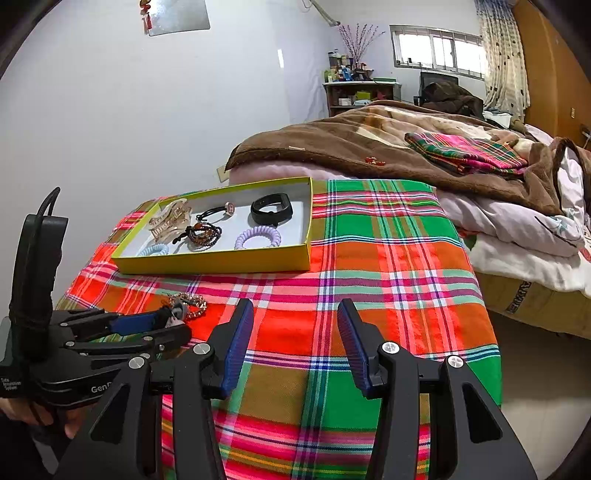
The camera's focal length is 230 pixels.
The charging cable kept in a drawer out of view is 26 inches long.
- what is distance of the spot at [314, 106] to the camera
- 180.1 cm
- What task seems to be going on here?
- Small accessories such as bracelets and hair ties seem to be getting sorted into a box.
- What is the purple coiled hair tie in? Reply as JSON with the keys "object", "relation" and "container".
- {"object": "purple coiled hair tie", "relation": "in", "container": "shallow box with yellow-green sides"}
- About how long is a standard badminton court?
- A standard badminton court is about 13.4 metres long.
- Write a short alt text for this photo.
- A black two-jawed gripper in front of a table with a bright checked cloth, in a bedroom with an unmade bed.
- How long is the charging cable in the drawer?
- 26 inches
